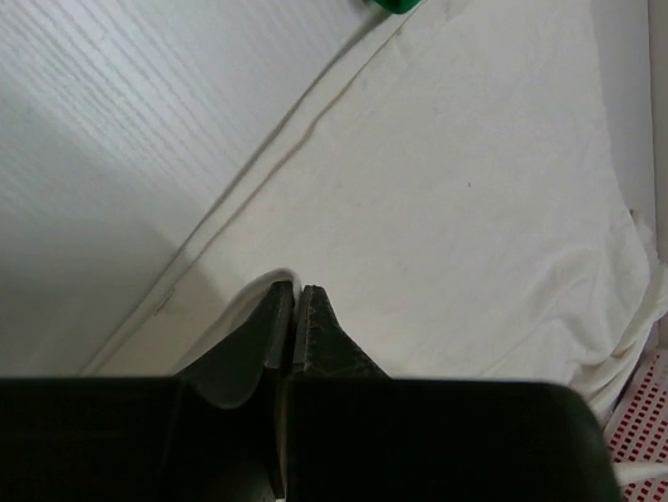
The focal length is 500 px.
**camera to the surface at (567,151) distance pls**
36.1 cm.

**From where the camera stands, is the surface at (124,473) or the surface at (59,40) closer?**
The surface at (124,473).

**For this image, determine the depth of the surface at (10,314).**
14.1 cm.

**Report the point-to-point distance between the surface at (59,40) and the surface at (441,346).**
26.5 cm.

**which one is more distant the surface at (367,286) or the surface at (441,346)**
The surface at (441,346).

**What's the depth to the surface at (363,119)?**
21.6 cm.

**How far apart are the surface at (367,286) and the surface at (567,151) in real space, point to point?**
20.9 cm.

